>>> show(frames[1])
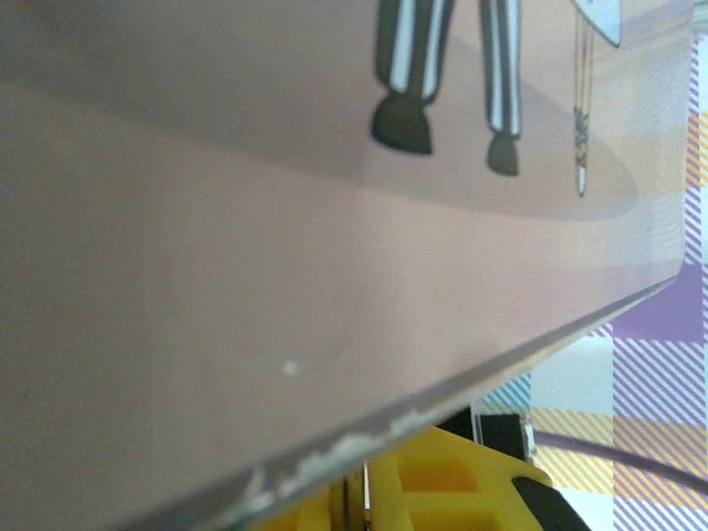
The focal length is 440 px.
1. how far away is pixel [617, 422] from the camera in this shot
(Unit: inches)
About 19.3 in.
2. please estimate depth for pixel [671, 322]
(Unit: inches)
That's 19.1 in.
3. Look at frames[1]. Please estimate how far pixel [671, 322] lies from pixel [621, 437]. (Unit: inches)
Approximately 5.6 in.
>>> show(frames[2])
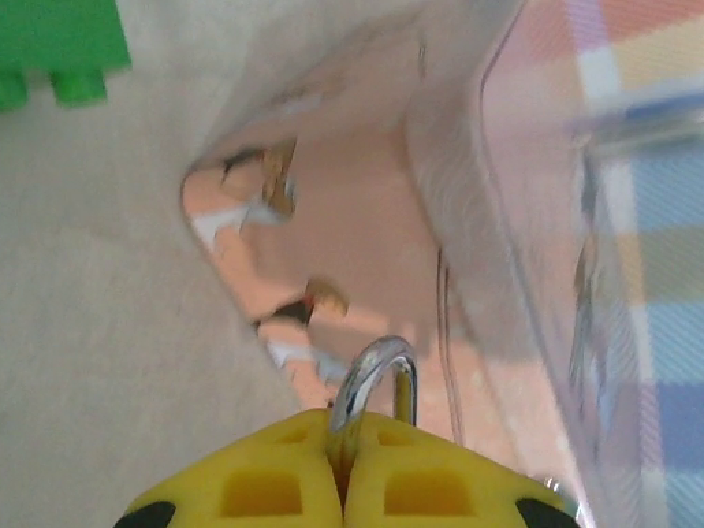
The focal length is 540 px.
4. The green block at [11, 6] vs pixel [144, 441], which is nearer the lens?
The green block at [11, 6], by the look of it.
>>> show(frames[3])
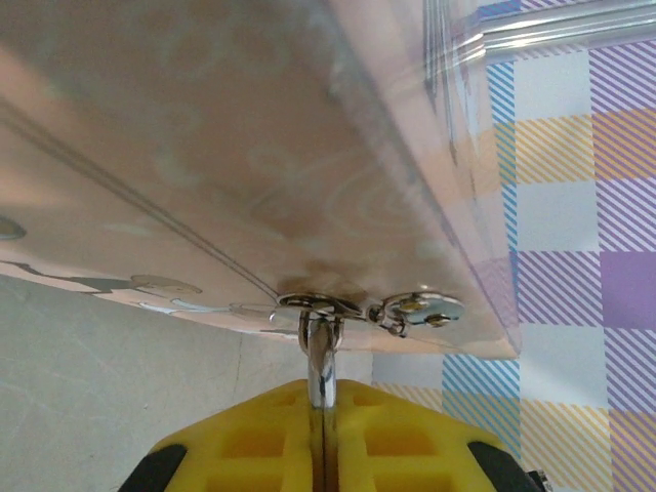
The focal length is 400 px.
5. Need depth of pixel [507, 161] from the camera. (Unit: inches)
I'd estimate 20.8 in.
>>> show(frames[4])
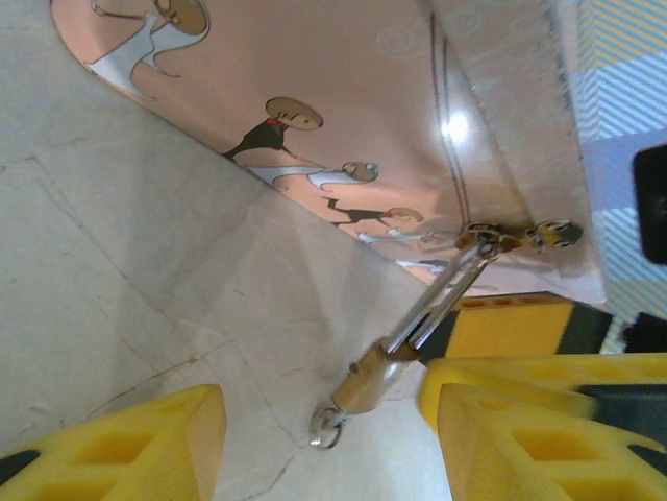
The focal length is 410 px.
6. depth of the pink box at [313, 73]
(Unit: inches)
Around 3.0 in.
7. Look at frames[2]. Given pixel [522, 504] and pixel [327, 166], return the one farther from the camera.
That's pixel [327, 166].
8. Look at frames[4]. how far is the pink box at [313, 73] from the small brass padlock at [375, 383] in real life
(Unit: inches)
3.9 in or so.
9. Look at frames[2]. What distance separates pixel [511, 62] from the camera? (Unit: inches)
That's 5.0 in.
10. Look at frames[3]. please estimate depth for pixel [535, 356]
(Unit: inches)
The camera is 18.5 in from pixel [535, 356].
